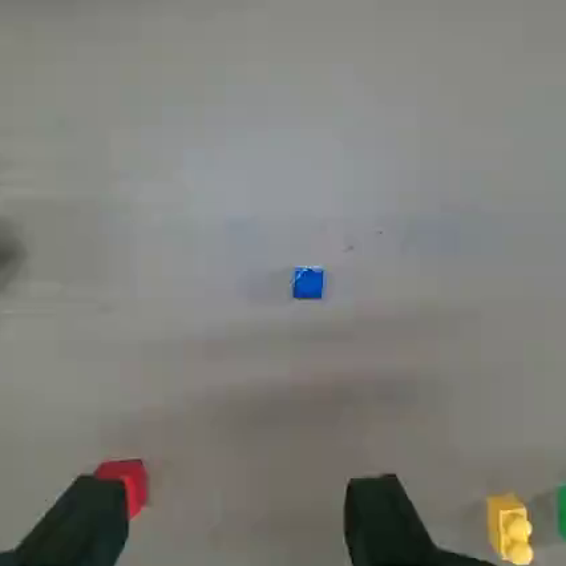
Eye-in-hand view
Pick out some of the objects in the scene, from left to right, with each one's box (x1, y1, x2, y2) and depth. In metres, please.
- red block: [94, 458, 147, 519]; 0.577 m
- blue cube: [292, 267, 324, 299]; 0.546 m
- yellow toy brick: [488, 493, 534, 566]; 0.578 m

